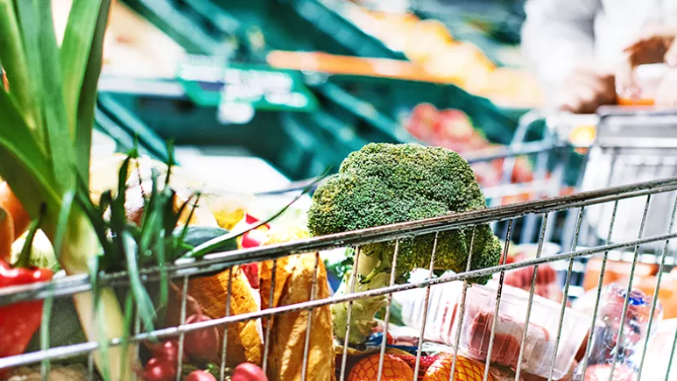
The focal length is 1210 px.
Looking through the camera, the broccoli floret is about 41.8 in away.
The real-world width of the broccoli floret is close to 6.1 in.
